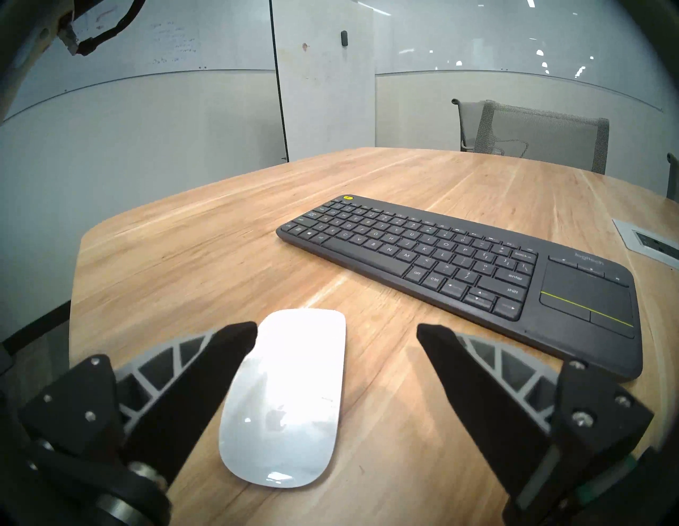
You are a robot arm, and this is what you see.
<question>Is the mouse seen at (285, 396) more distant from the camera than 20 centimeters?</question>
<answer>No.</answer>
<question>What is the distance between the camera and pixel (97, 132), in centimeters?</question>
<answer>119.6 centimeters.</answer>
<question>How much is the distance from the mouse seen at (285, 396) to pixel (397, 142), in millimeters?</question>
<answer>2981 millimeters.</answer>
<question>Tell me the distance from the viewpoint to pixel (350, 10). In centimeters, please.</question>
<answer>185.7 centimeters.</answer>
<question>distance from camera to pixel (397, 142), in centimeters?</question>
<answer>271.0 centimeters.</answer>
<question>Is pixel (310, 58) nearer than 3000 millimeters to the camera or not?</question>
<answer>Yes.</answer>
